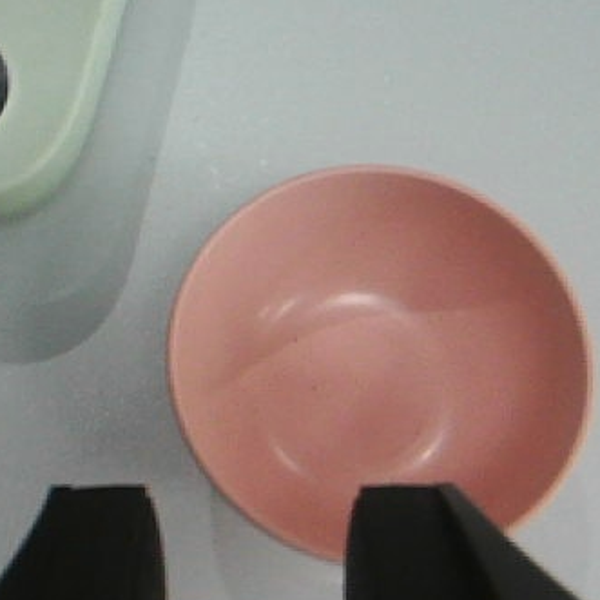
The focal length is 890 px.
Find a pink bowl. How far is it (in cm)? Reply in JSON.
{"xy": [377, 332], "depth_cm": 33.7}
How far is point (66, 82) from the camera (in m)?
0.313
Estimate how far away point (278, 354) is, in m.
0.328
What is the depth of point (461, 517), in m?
0.103
